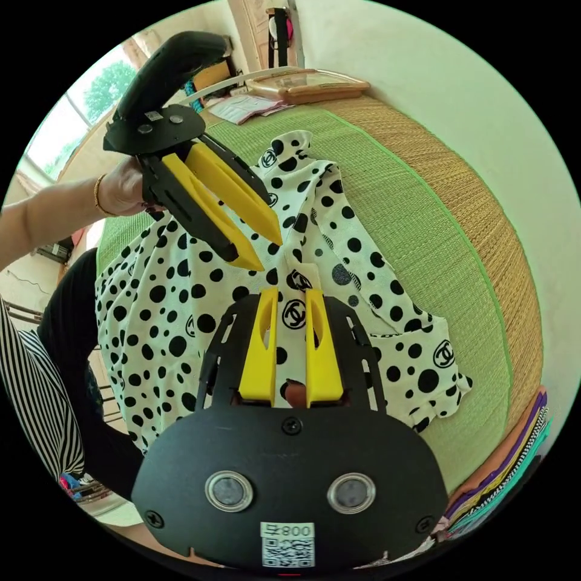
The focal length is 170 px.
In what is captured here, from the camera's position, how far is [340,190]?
0.649 ft

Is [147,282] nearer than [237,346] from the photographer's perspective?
No

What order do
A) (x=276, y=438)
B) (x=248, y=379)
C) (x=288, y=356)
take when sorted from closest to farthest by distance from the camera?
(x=276, y=438), (x=248, y=379), (x=288, y=356)

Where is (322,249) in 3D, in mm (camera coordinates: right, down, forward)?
(36, -54, 190)

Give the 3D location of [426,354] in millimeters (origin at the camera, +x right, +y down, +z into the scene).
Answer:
(151, 67, 147)

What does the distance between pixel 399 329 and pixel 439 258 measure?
4.67 inches

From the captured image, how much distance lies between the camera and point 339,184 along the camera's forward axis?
198 millimetres

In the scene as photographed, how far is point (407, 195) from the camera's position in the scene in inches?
7.62

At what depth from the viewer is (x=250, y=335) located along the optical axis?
0.270 feet

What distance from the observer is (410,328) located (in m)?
0.161

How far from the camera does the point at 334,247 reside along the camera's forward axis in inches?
7.46

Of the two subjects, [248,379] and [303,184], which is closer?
[248,379]

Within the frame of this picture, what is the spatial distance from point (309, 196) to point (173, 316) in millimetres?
238

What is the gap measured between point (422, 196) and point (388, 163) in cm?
8.2

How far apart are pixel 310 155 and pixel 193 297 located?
0.281 meters

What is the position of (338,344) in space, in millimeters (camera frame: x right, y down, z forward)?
(23, 24, 79)

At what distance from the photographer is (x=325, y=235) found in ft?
0.633

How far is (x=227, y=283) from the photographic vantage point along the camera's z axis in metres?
0.191

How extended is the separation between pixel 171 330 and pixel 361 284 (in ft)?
0.792

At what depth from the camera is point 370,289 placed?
0.176 m

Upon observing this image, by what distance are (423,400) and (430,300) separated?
0.120 metres

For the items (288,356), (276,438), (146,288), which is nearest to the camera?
(276,438)

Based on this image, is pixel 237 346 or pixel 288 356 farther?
pixel 288 356
